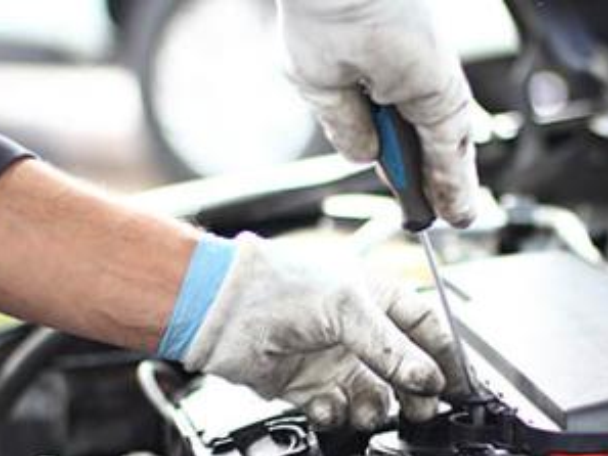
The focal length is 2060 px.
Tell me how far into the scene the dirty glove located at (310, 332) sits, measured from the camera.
48.6 in
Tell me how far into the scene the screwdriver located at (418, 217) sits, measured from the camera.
50.4 in
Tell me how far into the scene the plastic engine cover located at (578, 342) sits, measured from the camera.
50.1 in
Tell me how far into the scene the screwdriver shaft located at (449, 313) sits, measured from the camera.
49.6 in
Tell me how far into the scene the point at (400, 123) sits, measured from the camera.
49.9 in
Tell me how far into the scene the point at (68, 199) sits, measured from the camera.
49.8 in
